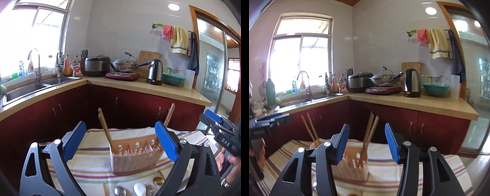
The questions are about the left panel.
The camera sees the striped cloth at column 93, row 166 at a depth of 0.27 metres.
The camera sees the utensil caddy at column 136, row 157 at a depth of 0.21 metres.
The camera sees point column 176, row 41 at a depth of 0.80 metres.
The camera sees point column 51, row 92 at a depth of 0.48 metres.
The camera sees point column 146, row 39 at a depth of 1.01 metres.
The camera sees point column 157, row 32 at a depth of 0.91 metres.
